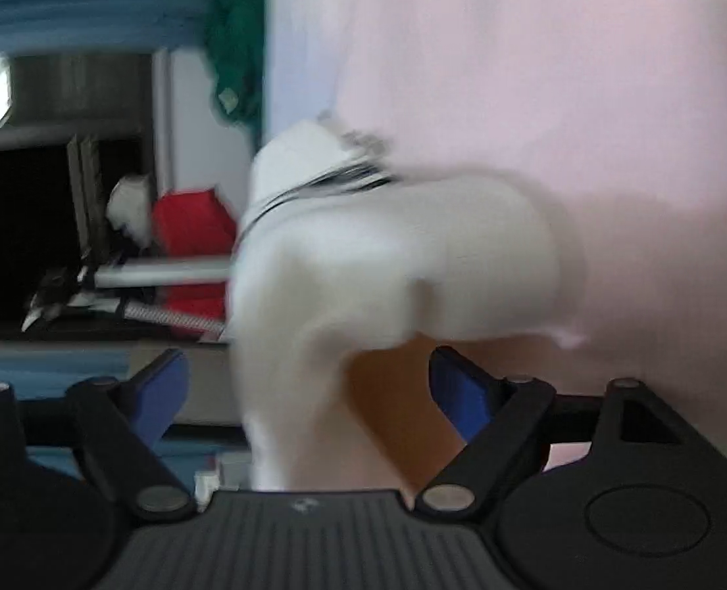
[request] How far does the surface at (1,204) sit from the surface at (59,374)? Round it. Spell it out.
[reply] Seventy-three centimetres.
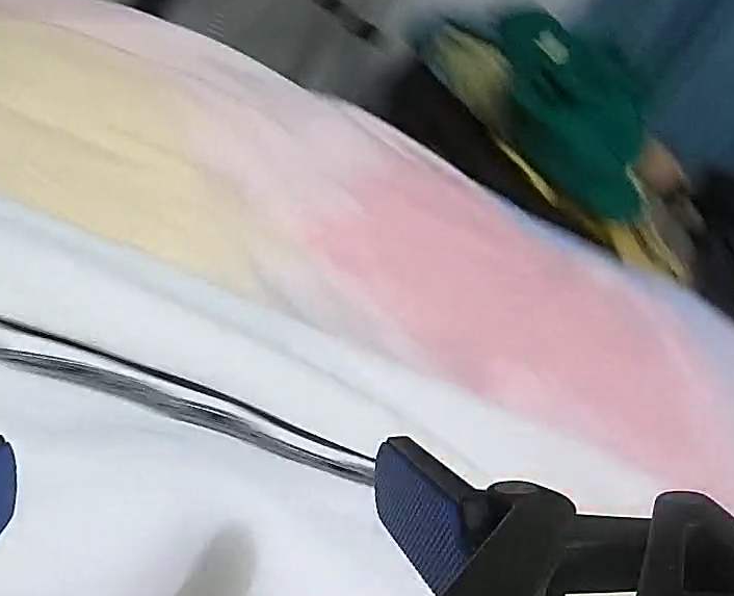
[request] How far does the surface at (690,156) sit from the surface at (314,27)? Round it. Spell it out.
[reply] Ninety-six centimetres.
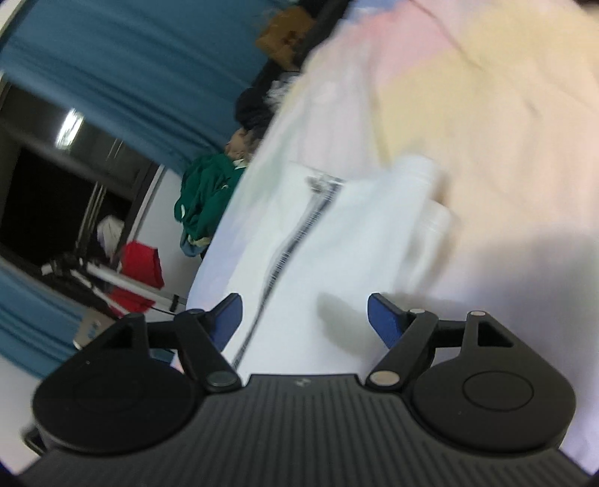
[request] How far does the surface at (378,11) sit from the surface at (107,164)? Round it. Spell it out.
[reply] One hundred sixty-eight centimetres.
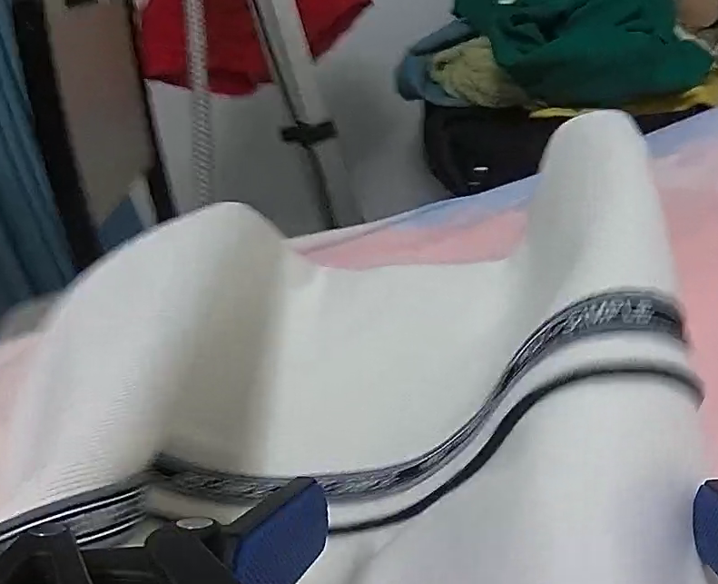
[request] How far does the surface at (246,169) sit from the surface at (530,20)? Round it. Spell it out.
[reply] Seventy-five centimetres.
